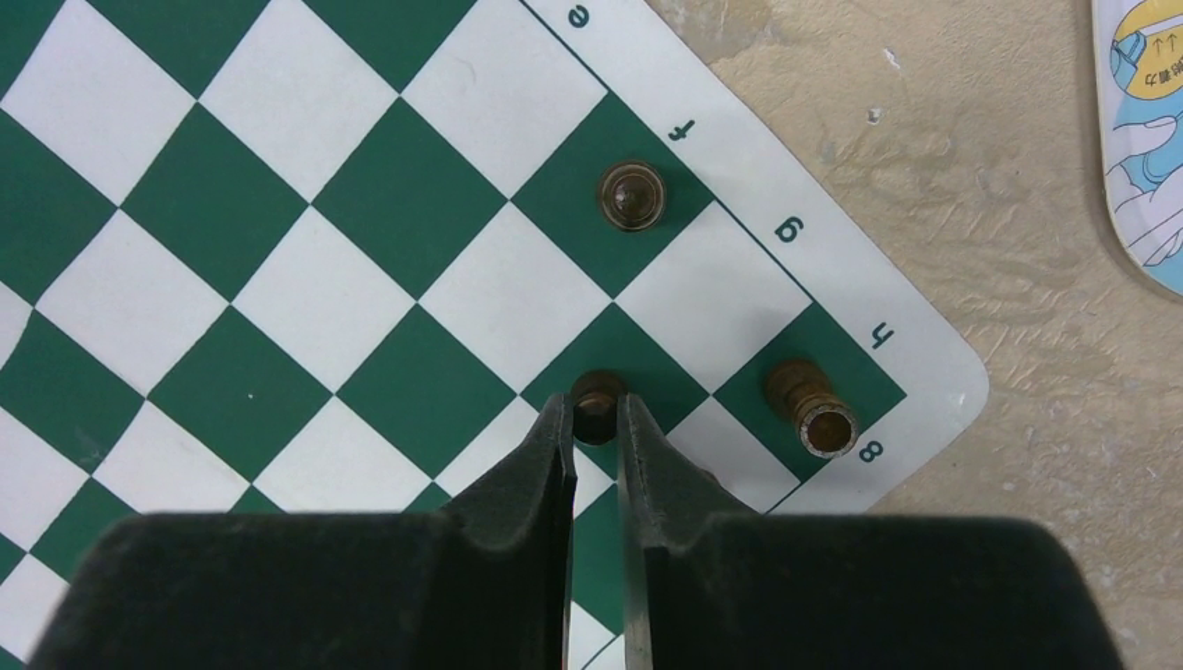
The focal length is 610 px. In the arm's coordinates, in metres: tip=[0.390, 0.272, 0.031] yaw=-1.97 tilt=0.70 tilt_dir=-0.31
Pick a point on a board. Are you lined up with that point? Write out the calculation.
Board: at (322, 271)
Where the gripper would land if lowered straight down: (600, 388)
Error right in the picture: about -0.074 m
Error up in the picture: about 0.032 m
Picture right, in the arm's axes = (cos(yaw), sin(yaw)) = (cos(-1.97), sin(-1.97)) = (-0.389, -0.921)
Picture up, in the arm's axes = (-sin(yaw), cos(yaw)) = (0.921, -0.389)
Move = error right * picture right + error up * picture up = -0.074 * (-0.389, -0.921) + 0.032 * (0.921, -0.389) = (0.058, 0.056) m
New position = tip + move = (0.390, 0.272) + (0.058, 0.056) = (0.448, 0.328) m
Distance to move = sqrt(0.058^2 + 0.056^2) = 0.081 m
Lined up (within 0.02 m)? 0.081 >= 0.02, so no
